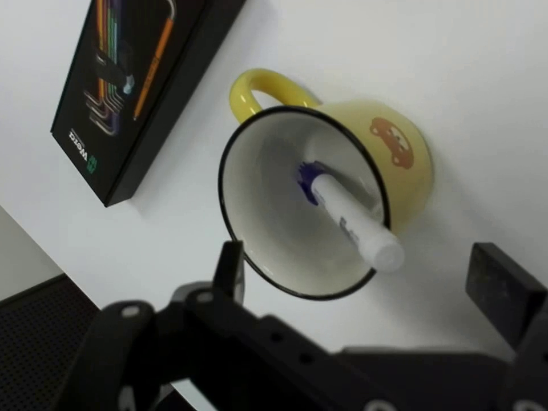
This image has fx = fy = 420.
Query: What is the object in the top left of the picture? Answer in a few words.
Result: A black box with tools pictured on it.
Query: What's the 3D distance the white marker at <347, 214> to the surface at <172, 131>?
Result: I'd say 22.3 centimetres.
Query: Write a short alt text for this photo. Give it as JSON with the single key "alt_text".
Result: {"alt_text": "A white marker with a purple end inside a yellow mug on a white table, next to a black box, seen from a robot gripper's camera."}
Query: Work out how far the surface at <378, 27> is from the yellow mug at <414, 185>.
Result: Close to 9.6 centimetres.
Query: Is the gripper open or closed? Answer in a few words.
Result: It is open.
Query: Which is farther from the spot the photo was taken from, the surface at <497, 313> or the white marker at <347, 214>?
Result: The white marker at <347, 214> sits farther back.
